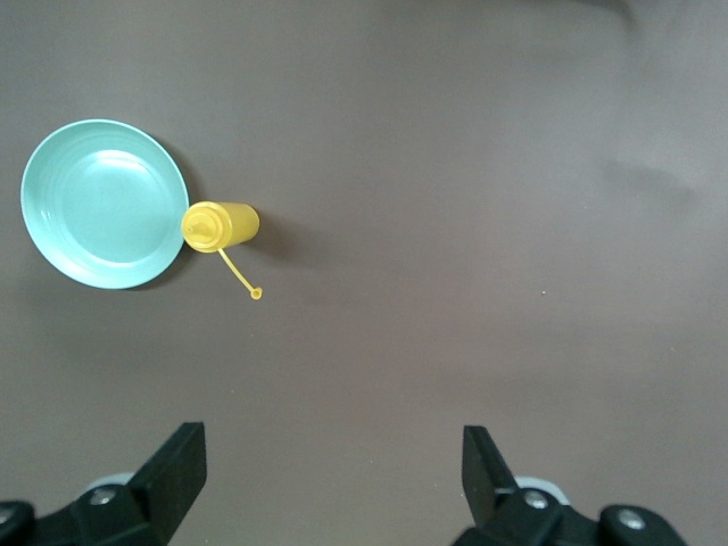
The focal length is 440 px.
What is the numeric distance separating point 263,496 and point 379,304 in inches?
12.51

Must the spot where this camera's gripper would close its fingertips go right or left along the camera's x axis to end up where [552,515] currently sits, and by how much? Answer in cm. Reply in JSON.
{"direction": "right", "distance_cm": 5.3}

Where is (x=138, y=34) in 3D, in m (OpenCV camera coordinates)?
(-0.269, -0.282, 0.512)

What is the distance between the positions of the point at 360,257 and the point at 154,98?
0.313 m

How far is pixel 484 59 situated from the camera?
521 mm

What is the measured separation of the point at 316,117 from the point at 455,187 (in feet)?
0.619

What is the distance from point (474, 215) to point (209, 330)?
0.369 metres

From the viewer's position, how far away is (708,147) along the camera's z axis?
0.540 meters

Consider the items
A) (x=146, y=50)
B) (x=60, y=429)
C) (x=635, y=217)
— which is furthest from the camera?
(x=60, y=429)

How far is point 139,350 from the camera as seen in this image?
57.3 cm

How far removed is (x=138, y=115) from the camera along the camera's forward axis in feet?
1.726

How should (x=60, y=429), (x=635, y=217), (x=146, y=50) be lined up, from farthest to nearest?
(x=60, y=429), (x=635, y=217), (x=146, y=50)

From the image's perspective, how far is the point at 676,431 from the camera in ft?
1.970

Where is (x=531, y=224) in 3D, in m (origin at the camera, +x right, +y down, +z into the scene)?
(0.207, -0.064, 0.553)

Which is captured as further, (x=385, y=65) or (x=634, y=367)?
(x=634, y=367)

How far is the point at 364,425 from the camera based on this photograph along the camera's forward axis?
594 millimetres

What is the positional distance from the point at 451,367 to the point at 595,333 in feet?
0.641

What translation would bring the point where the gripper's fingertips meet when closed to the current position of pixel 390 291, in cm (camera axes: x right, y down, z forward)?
(4.1, -3.9, 40.1)

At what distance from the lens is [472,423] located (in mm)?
595

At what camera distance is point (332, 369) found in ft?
1.903

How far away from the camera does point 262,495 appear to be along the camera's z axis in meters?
0.609

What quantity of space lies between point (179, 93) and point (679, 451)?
80.8cm

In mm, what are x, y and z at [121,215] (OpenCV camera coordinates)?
(-303, -74, 539)

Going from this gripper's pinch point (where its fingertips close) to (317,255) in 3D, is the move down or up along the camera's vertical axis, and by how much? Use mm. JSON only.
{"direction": "up", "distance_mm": 85}

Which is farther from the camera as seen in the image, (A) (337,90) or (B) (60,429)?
(B) (60,429)

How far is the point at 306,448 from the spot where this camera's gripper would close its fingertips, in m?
0.474

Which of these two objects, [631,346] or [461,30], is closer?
[461,30]
